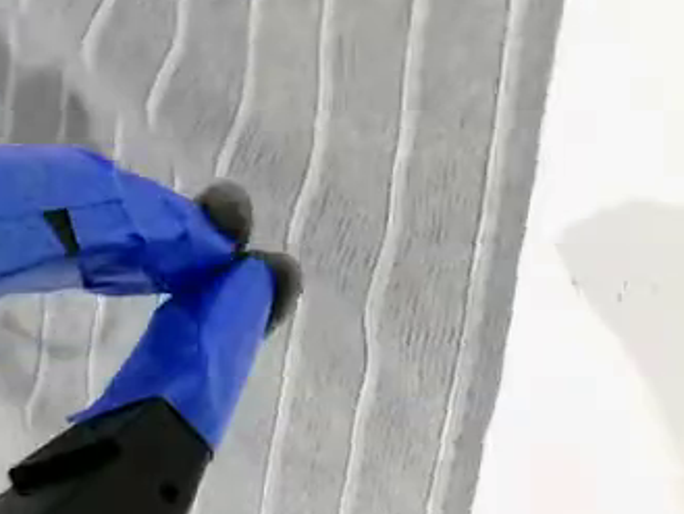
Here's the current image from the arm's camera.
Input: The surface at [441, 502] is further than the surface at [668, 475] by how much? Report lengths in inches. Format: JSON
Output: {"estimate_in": 1.5}
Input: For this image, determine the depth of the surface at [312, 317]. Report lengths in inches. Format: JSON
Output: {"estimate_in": 9.8}
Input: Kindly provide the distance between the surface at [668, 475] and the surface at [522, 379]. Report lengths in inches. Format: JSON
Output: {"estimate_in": 1.4}
